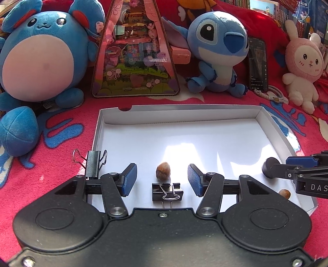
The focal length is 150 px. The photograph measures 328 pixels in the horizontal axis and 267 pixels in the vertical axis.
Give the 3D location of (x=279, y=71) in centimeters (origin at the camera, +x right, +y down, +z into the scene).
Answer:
(40.1, -20.0, 38.5)

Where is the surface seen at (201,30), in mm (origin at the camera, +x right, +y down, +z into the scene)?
(72, -186, 237)

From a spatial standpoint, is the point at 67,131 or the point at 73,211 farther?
the point at 67,131

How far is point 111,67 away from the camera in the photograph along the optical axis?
0.855 feet

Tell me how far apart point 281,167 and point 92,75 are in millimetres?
363

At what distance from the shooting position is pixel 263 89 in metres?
0.378

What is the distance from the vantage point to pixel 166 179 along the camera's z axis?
0.175m

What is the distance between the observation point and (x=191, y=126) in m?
0.245

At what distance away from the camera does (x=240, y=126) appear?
25.7 cm

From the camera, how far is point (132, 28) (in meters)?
0.218

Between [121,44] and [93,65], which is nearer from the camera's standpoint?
[121,44]

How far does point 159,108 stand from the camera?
0.228 metres

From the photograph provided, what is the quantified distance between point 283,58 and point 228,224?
1.902 ft

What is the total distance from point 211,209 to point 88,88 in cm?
31.2

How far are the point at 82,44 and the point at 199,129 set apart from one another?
0.836ft

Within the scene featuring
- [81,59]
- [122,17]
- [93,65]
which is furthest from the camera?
[93,65]

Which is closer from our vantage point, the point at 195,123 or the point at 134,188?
the point at 134,188

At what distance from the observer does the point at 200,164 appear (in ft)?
0.650

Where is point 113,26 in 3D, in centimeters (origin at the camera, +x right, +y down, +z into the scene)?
(-8.2, -17.1, 20.3)

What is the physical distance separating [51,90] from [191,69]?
0.947 ft

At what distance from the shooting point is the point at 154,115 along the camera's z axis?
0.760ft

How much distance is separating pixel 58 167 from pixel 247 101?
39.8 centimetres

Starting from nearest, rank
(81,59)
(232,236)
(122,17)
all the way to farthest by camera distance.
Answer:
(232,236) → (122,17) → (81,59)
